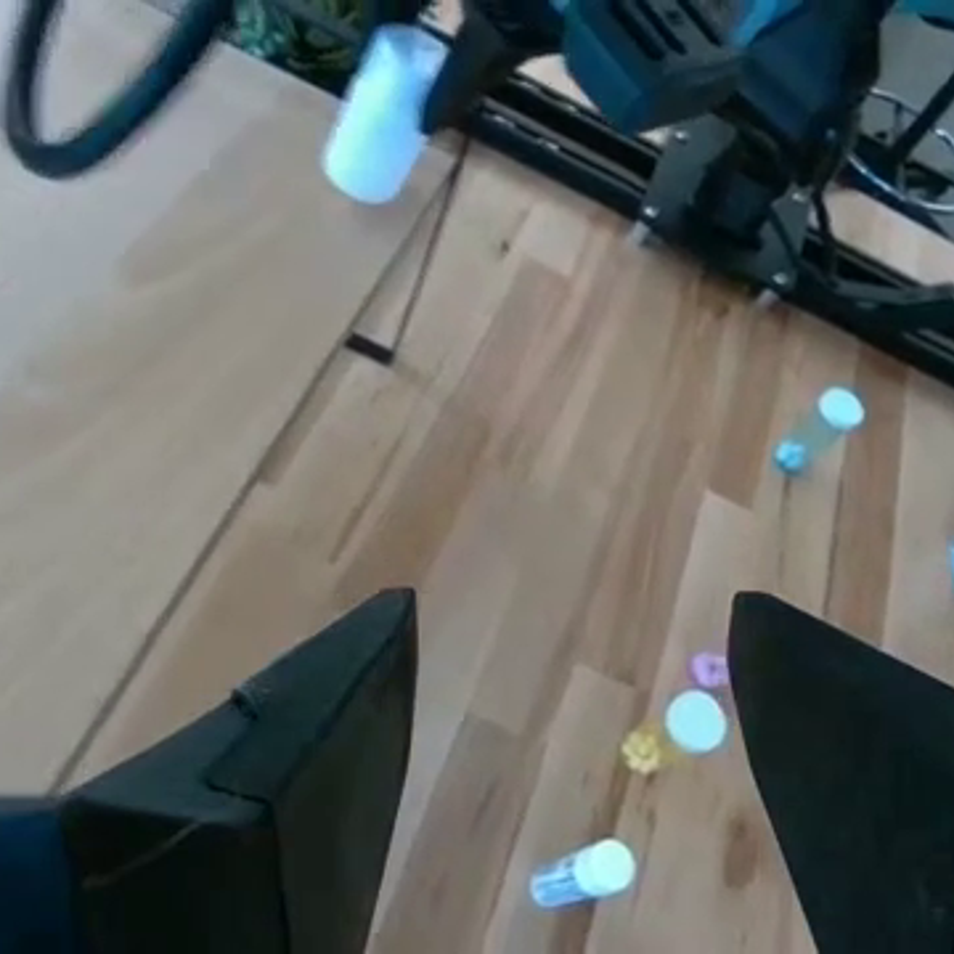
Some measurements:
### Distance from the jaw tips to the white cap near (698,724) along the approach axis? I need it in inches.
8.8 inches.

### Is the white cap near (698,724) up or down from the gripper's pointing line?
Down.

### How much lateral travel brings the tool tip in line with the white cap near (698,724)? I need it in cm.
7.1 centimetres right.

